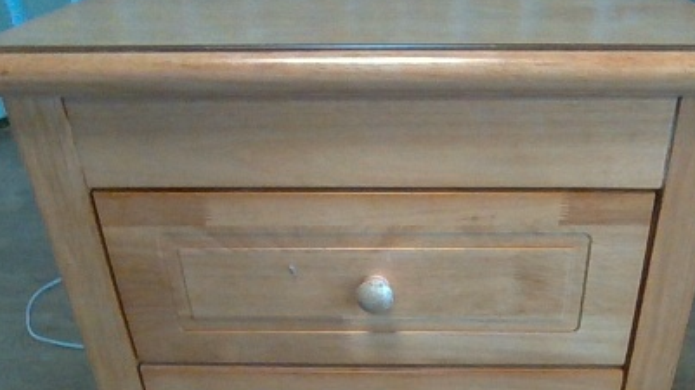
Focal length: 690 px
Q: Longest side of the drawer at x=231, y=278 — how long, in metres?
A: 0.364 metres
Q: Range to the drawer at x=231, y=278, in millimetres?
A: 480 millimetres
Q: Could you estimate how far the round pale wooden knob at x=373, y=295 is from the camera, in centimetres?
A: 46.4 centimetres
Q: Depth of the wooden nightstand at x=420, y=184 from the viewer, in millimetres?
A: 439 millimetres
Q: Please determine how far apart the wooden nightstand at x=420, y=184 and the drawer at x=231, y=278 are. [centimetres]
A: 15.0 centimetres
